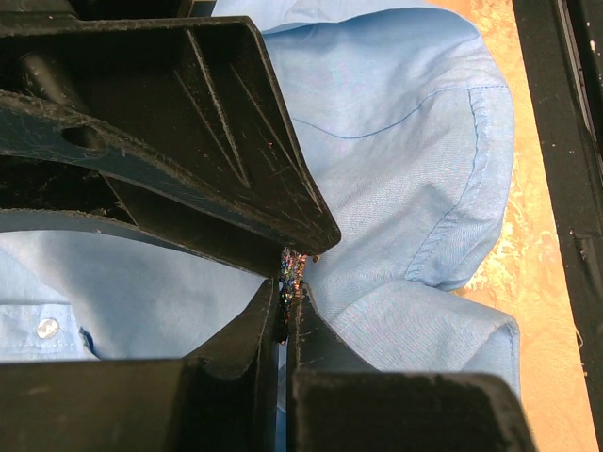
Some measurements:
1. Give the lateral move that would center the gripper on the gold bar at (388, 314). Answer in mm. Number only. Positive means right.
Can't see any gold bar
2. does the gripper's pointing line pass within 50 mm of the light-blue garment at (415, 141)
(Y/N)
N
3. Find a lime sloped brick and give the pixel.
Not in view
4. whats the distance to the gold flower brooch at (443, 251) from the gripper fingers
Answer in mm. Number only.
Not found
